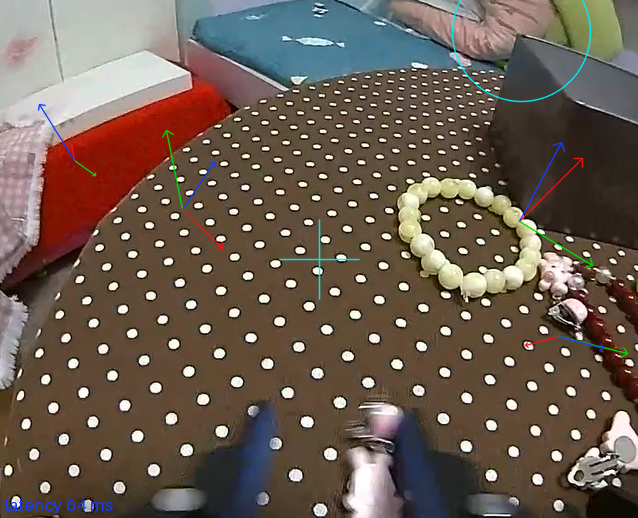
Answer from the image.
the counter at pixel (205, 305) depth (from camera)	15.4 cm
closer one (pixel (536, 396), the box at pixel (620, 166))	pixel (536, 396)
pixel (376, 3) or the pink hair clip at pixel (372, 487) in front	the pink hair clip at pixel (372, 487)
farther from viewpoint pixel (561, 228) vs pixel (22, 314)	pixel (22, 314)
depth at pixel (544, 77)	17.3 cm
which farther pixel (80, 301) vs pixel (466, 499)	pixel (80, 301)
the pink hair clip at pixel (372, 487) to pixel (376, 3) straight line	152.8 cm
